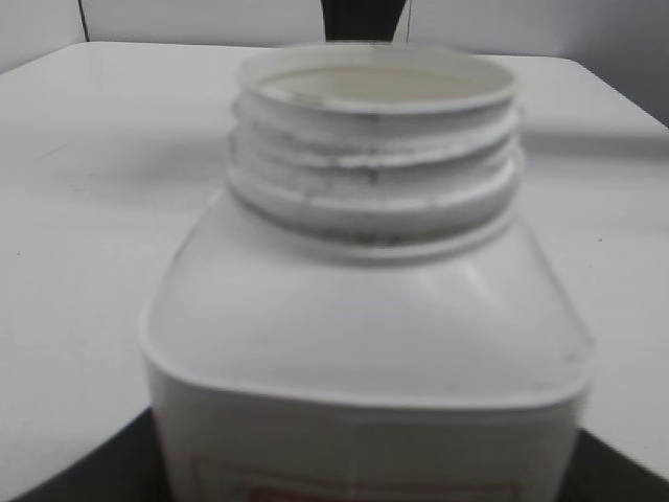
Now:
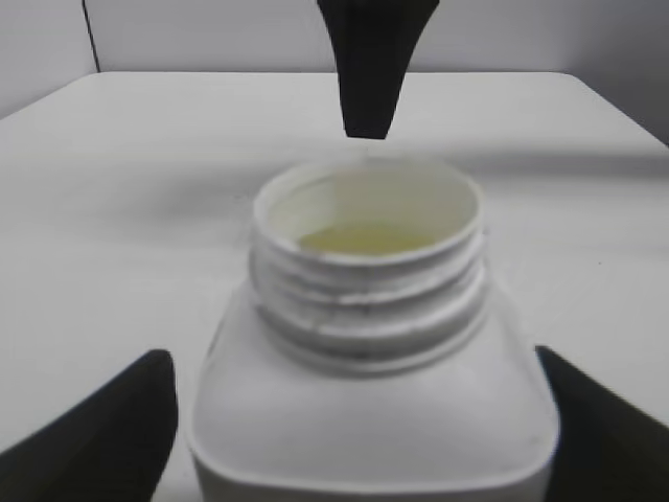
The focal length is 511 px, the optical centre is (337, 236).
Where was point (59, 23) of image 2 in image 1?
out of view
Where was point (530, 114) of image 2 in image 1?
[531, 94]
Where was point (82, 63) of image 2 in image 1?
[70, 32]
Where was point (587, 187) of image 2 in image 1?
[591, 163]
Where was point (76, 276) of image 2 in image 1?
[49, 232]
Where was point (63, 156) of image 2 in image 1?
[43, 116]
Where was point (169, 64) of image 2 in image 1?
[161, 36]
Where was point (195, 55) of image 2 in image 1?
[188, 28]
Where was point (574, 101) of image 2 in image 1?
[576, 85]
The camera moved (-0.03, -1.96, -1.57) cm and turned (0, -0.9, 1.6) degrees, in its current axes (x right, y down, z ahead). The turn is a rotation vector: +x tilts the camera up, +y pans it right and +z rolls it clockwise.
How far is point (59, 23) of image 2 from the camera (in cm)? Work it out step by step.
Same point in image 1: out of view, so can't triangulate
Depth ~ 55.4 cm
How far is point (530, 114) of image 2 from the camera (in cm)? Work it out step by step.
Same point in image 1: (531, 94)
Lens distortion: small
Without the rotation = (531, 94) rotated by (0, 0.9, -1.6) degrees = (536, 88)
Shift in y = 88 - 114 = -26 px
Pixels from centre = 88 - 236 = -148 px
Depth = (focal length * move down - pixels from centre * move ahead) / shift = (511 * (-1.96) - (-148) * (-1.57)) / (-26) = (-1001.56 - 232.36) / (-26) = -1233.92 / (-26) = 47.5 cm
